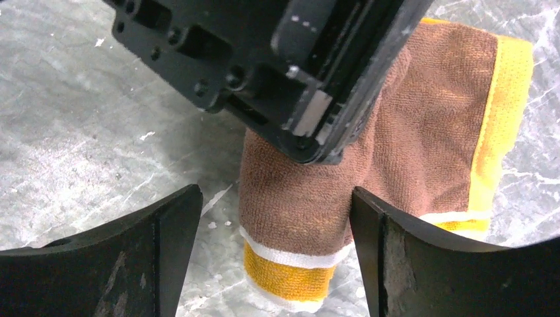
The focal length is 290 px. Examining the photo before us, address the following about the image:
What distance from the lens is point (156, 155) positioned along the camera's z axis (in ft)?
0.479

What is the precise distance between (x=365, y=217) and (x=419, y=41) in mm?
101

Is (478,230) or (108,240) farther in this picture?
(478,230)

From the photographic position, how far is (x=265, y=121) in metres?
0.066

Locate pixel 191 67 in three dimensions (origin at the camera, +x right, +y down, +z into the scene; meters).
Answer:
(-0.020, -0.019, 0.061)

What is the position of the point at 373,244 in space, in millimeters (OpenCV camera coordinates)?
(32, 31, 103)

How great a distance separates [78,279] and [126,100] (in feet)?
0.327

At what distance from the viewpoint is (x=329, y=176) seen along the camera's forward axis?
0.127m

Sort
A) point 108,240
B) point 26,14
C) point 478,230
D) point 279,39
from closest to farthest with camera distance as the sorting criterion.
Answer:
1. point 279,39
2. point 108,240
3. point 26,14
4. point 478,230

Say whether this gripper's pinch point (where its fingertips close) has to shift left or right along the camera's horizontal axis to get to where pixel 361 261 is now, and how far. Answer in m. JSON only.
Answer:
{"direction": "right", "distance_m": 0.038}

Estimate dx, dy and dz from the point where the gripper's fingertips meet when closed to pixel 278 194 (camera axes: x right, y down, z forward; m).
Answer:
(0.003, -0.002, -0.024)

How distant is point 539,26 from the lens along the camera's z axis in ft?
0.648

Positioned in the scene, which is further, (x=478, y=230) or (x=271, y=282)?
(x=478, y=230)

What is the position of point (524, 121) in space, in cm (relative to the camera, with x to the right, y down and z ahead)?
(17.5, -2.6, 20.8)

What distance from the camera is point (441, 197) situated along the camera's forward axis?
0.169 m

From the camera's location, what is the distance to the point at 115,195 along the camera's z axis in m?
0.144

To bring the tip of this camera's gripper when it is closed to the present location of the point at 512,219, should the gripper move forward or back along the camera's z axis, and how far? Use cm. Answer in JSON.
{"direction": "forward", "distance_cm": 7.2}

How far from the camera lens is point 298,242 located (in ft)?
0.418

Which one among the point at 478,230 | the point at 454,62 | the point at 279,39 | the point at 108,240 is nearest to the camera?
the point at 279,39

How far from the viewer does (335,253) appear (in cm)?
13.4

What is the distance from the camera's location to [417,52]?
5.95 inches

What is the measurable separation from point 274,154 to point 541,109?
0.714 feet

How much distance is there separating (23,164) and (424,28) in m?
0.210

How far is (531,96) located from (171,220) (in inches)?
9.92

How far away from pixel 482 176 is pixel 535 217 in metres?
0.116

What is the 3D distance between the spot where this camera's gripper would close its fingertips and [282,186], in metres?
0.026
